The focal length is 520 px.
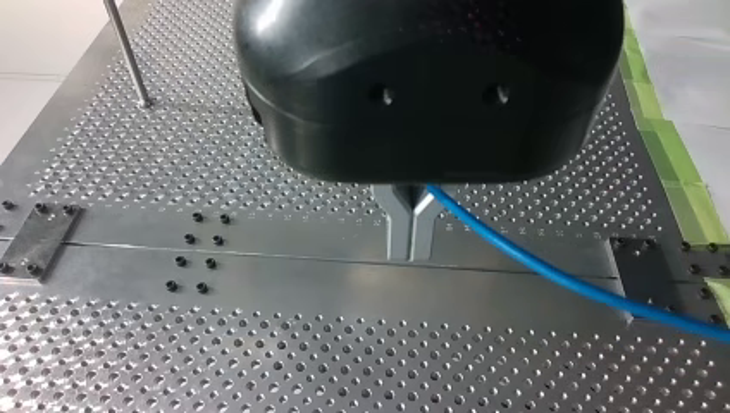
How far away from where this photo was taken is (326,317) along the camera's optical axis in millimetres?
500

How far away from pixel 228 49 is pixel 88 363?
512 mm

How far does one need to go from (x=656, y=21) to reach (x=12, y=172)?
97.7 centimetres

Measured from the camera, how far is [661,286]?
20.68 inches

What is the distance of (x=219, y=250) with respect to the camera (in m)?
0.55

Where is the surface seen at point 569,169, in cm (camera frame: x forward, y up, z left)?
(63.9, 6.5, -24.1)

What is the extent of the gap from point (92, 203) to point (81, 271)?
3.69 inches

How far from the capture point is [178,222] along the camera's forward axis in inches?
22.54

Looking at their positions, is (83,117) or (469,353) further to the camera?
(83,117)

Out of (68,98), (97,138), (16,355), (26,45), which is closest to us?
(16,355)

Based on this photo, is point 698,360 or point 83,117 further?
point 83,117

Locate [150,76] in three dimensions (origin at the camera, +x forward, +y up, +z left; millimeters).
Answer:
(746, 208, 313)

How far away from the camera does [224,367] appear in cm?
46.5

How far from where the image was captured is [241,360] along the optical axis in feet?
1.54

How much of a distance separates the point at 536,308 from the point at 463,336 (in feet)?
0.26

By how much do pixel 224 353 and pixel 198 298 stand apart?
2.59 inches

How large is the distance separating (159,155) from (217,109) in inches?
4.20

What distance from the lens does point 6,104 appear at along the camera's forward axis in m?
1.75

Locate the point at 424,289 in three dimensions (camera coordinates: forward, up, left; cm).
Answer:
(52.3, -6.7, -5.3)

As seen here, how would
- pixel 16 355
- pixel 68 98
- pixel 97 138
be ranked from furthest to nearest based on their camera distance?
pixel 68 98 > pixel 97 138 > pixel 16 355

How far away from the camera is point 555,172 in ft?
2.08

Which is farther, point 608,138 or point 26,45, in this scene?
point 26,45

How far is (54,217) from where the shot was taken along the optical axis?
1.859 ft
